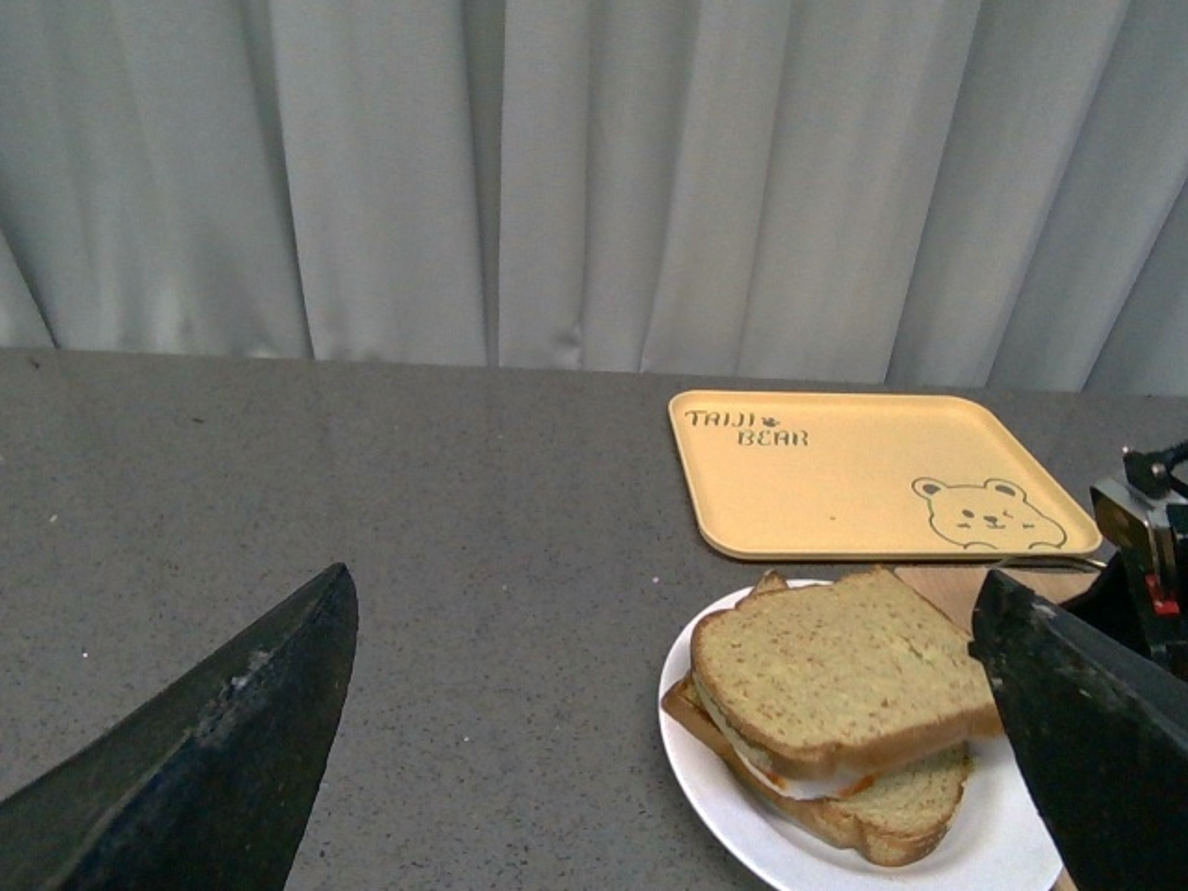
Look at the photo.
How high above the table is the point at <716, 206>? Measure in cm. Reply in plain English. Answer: It's 17.6 cm up.
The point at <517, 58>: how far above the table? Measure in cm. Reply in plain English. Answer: It's 28.3 cm up.
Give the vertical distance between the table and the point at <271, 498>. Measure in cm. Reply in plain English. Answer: Its height is 0.0 cm.
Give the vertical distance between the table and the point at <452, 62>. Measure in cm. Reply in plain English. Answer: It's 27.6 cm up.
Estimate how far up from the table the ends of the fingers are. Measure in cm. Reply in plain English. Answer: The tips are 26.8 cm up.
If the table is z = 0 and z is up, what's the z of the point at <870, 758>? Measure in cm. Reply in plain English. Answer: Its height is 5.3 cm.
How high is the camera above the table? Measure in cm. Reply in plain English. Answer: It's 34.1 cm up.
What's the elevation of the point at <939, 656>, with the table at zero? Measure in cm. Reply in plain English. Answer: It's 6.2 cm up.
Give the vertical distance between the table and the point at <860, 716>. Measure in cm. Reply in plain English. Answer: It's 6.1 cm up.
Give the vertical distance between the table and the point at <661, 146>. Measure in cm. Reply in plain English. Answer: Its height is 22.1 cm.
